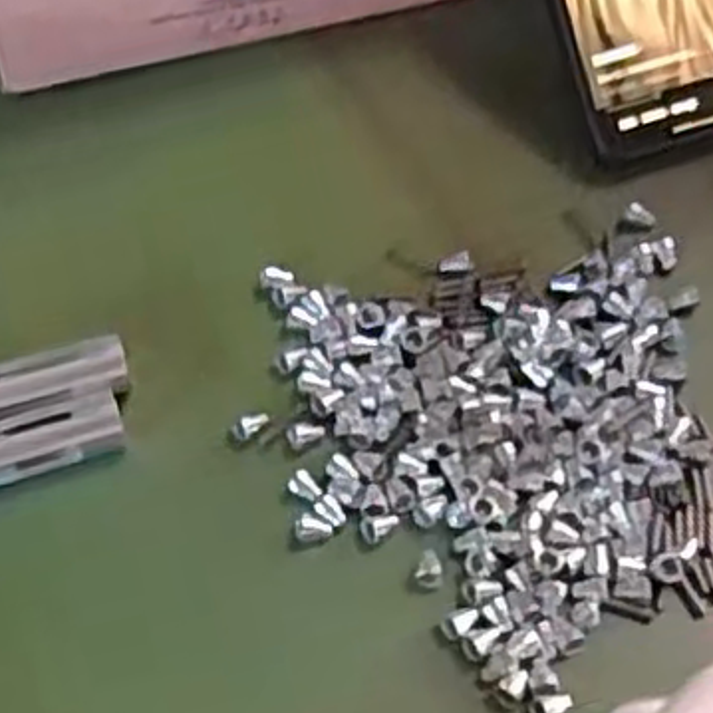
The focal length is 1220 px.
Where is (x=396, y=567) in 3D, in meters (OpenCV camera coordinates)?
(0.011, 0.059, 0.337)

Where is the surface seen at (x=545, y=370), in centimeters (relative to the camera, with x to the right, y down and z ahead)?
(5.6, 0.4, 36.5)

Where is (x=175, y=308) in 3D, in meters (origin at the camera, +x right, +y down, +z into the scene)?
(-0.057, -0.015, 0.388)

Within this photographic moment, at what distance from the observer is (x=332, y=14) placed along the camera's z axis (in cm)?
43.1

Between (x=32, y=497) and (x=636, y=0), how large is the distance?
0.249 meters

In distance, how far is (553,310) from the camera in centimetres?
37.7

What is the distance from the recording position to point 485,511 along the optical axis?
0.341 metres

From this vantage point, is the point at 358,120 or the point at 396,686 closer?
the point at 396,686

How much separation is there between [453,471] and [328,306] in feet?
0.220

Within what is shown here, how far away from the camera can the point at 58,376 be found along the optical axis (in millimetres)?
358

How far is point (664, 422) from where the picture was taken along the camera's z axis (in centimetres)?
35.7

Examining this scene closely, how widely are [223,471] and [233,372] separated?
3.3 centimetres

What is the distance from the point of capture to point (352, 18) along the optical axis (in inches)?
17.26

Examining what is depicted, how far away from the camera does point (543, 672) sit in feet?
1.044

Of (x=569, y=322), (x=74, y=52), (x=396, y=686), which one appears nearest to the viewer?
(x=396, y=686)

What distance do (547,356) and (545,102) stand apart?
103mm

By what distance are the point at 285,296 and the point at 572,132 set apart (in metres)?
0.117

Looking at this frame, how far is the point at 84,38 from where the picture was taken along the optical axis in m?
0.413

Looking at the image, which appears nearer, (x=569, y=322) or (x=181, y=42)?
(x=569, y=322)

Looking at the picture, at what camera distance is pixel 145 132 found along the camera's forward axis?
0.429 metres

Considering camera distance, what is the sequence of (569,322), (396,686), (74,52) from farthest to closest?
(74,52), (569,322), (396,686)

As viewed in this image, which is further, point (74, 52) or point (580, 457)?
point (74, 52)

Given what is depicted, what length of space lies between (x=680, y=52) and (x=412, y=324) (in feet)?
0.431
